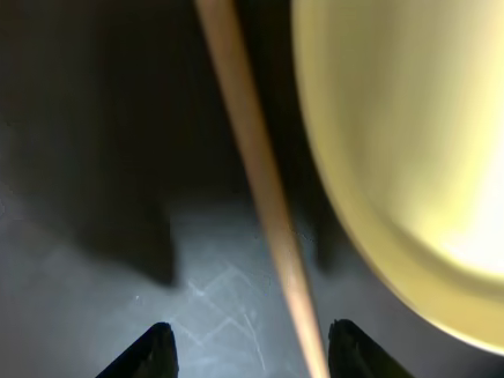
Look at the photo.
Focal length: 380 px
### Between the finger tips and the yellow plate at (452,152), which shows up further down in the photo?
the finger tips

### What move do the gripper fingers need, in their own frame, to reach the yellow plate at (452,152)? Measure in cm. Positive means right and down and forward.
[5.4, -4.3, 2.3]

